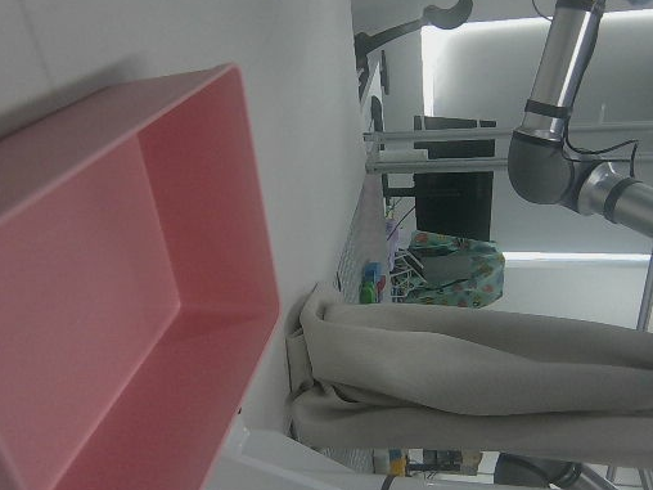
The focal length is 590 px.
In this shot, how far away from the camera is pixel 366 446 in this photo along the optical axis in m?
0.920

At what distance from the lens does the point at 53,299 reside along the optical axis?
1.314 feet

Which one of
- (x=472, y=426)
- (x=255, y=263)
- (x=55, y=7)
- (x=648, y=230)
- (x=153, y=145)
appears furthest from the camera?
(x=648, y=230)

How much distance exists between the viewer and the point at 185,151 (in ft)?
1.622

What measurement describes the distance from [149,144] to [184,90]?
0.429 feet

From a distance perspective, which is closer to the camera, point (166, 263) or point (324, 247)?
point (166, 263)

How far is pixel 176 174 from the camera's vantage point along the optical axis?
507mm

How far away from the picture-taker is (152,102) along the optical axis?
36.6cm

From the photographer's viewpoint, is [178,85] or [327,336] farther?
[327,336]

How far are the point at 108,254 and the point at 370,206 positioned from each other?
1.367 metres

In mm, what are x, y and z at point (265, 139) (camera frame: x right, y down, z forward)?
(-86, -149, 831)

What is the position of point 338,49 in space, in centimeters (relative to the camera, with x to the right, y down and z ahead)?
(2.7, -43.7, 131.9)

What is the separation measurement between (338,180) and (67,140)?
102.5 centimetres

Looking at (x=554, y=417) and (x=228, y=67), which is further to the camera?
(x=554, y=417)

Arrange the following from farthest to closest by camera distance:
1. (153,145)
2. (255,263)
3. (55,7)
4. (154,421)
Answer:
(255,263) → (153,145) → (154,421) → (55,7)

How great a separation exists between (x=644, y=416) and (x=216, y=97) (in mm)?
797

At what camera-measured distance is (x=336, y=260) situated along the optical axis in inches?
51.39

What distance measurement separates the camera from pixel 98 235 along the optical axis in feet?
1.470

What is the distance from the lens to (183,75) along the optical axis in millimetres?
439

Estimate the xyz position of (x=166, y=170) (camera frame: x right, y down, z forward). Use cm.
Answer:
(-13.7, -6.4, 50.8)

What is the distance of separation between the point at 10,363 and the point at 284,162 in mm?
607

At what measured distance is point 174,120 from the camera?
0.483 m

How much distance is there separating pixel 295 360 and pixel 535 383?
0.364 metres
